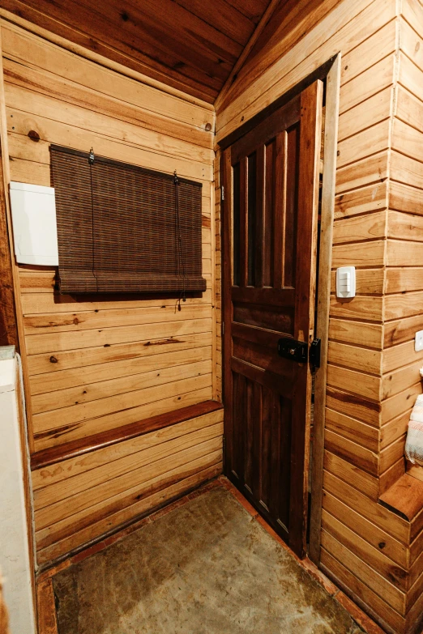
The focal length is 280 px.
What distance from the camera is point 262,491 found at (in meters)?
1.86

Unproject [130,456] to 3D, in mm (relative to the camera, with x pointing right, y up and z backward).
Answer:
(-521, -901, -1794)

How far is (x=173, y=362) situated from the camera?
2.07 m

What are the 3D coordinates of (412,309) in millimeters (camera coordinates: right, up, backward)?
(926, 34, -1280)

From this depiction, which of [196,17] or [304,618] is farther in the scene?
[196,17]

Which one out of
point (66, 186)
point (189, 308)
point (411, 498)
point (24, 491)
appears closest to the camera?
point (24, 491)

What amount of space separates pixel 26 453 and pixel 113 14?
228cm

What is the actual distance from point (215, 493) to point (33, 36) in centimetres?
300

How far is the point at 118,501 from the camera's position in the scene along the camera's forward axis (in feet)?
5.81

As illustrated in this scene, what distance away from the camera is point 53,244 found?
1517 mm

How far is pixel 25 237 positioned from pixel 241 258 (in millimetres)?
1257

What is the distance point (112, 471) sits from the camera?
173 centimetres

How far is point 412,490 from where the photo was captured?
1.26 metres

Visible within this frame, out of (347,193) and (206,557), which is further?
(206,557)

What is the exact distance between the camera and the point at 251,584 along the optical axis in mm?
1445

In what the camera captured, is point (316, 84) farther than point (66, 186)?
No

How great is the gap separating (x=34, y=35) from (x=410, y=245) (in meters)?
2.13

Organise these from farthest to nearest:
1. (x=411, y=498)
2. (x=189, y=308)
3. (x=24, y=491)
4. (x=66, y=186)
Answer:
(x=189, y=308) → (x=66, y=186) → (x=411, y=498) → (x=24, y=491)

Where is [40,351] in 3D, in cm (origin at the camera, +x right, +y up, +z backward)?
(-96, -19, -157)

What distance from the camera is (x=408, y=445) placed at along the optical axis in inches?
51.0

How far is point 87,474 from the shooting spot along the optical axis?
1.64 m

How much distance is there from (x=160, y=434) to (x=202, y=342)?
73cm

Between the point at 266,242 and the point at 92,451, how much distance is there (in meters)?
1.62
